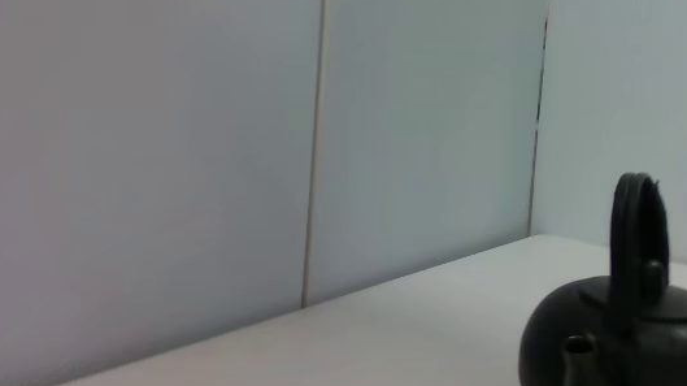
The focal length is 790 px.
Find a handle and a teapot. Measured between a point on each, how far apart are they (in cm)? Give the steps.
Handle: at (639, 243), depth ≈ 42.7 cm
Teapot: at (622, 335), depth ≈ 40.8 cm
Gap in the image plane ≈ 4.6 cm
Depth gap = 42.7 - 40.8 = 1.9 cm
Straight-line distance = √(gap in the image plane² + depth gap²) = √(4.6² + 1.9²) = 5.0 cm
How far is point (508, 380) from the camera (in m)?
0.538
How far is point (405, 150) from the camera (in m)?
0.743
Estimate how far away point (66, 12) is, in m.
0.463
